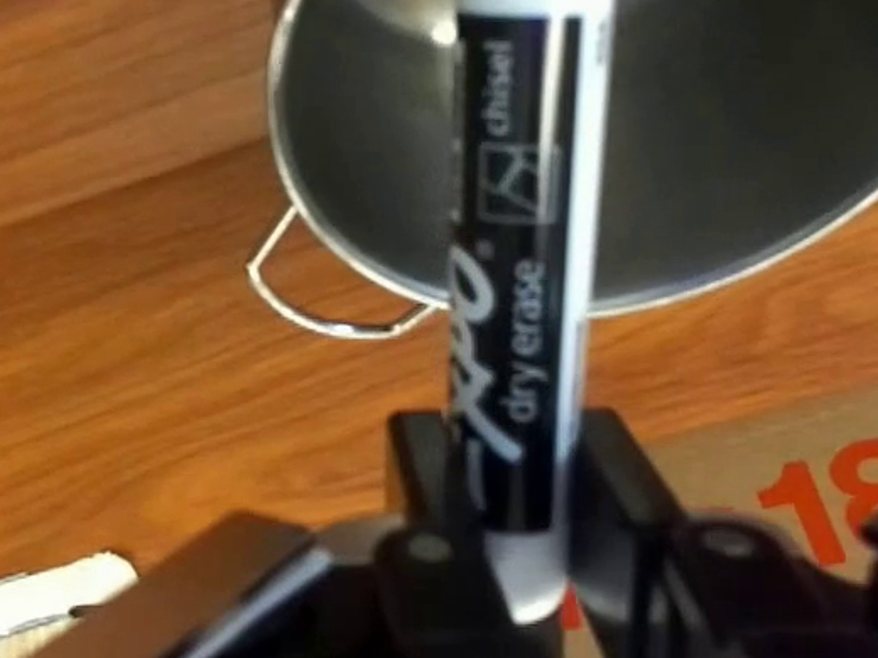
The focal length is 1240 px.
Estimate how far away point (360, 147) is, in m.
0.195
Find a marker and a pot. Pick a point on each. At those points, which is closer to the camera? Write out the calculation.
Marker: pixel (520, 186), depth ≈ 14.2 cm
Pot: pixel (796, 105), depth ≈ 18.2 cm
Compare the depths: 14.2 < 18.2
Answer: marker
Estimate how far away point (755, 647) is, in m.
0.104
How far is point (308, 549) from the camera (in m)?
0.127
